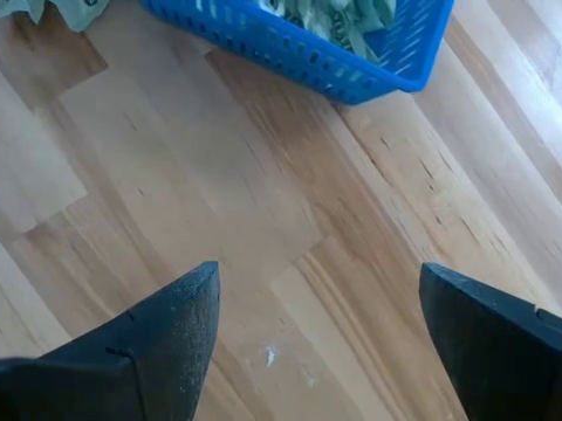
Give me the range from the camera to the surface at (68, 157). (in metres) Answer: 0.186m.
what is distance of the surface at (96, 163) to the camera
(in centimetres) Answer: 18.9cm.
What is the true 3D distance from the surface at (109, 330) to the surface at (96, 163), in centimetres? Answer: 14.2cm.
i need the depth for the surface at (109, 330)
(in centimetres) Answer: 6.8cm.
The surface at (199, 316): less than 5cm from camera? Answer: No.
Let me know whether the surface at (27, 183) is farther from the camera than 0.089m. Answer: Yes.
